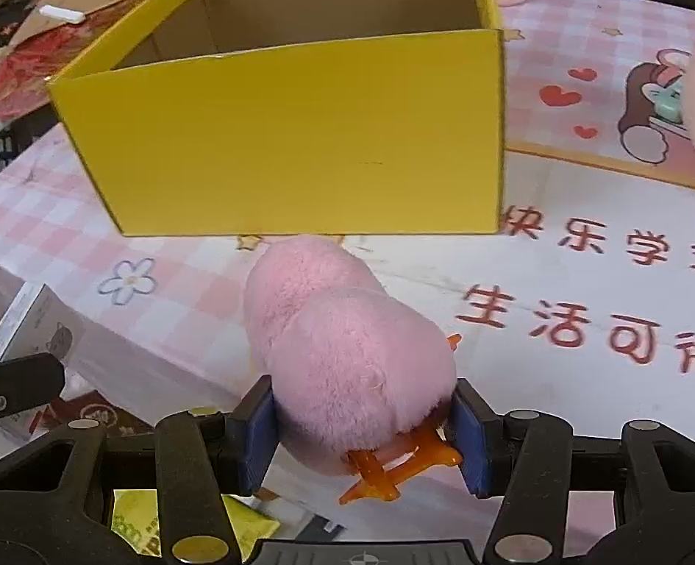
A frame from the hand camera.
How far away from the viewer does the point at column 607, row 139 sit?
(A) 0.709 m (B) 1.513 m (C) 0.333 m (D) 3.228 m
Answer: C
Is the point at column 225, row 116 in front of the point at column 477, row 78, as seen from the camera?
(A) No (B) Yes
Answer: A
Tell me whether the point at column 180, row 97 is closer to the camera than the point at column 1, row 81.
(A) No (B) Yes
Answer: B
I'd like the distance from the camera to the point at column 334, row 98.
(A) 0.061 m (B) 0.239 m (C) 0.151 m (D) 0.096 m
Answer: B
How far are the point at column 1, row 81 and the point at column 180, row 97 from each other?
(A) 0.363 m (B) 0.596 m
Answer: B
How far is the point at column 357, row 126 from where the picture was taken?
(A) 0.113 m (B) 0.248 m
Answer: B
